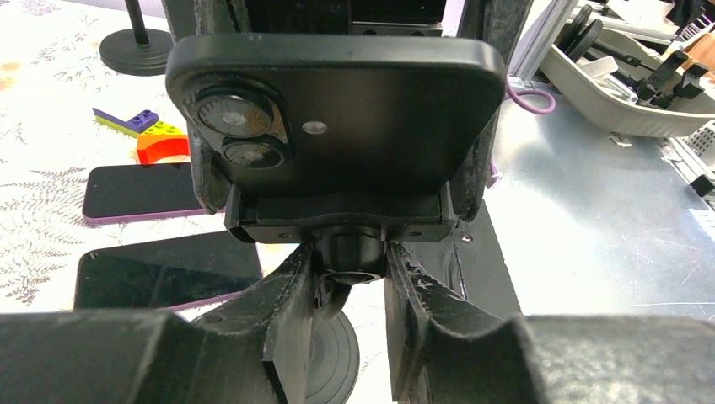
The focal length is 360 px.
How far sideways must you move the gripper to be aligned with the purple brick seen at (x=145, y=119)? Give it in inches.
Around 9.8 in to the left.

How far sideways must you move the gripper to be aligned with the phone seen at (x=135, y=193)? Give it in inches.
Around 8.8 in to the left.

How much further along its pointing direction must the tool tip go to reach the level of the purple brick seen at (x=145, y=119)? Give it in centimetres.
The purple brick seen at (x=145, y=119) is 26.6 cm ahead.

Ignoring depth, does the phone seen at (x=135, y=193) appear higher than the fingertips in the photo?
Yes.

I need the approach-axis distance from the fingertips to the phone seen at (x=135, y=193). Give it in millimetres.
Approximately 161 mm.

